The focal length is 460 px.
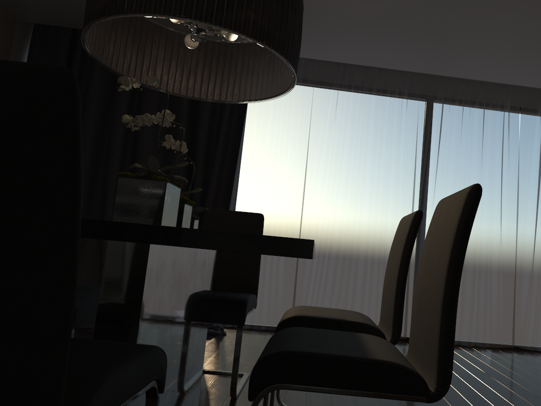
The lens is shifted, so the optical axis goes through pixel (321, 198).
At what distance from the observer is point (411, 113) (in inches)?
187

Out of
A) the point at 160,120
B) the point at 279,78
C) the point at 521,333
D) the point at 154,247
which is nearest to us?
the point at 154,247

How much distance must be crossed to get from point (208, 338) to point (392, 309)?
7.58 feet

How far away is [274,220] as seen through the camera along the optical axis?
177 inches

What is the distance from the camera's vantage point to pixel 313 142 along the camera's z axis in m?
4.60

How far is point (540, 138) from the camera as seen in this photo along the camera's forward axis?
481 centimetres

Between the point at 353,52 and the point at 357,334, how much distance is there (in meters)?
3.01

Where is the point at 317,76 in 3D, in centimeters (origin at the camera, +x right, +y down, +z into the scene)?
(-4, -123, 469)

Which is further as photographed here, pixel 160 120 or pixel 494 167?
pixel 494 167

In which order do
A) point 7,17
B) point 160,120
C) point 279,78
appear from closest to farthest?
point 160,120 < point 279,78 < point 7,17

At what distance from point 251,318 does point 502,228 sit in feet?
8.73

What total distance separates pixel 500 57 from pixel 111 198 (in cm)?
351

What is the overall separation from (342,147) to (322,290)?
142 cm

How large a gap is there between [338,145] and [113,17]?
326 centimetres

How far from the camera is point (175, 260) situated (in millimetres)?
1549

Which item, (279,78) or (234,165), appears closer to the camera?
(279,78)

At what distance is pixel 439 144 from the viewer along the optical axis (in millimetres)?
4680

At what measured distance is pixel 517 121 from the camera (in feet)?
15.9

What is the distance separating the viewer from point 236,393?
2262 millimetres

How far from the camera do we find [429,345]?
127cm

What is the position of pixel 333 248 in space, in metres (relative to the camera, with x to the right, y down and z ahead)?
(0.12, 0.49, 4.51)

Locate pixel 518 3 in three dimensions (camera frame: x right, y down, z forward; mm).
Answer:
(1297, -1282, 3067)

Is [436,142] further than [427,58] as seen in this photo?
Yes
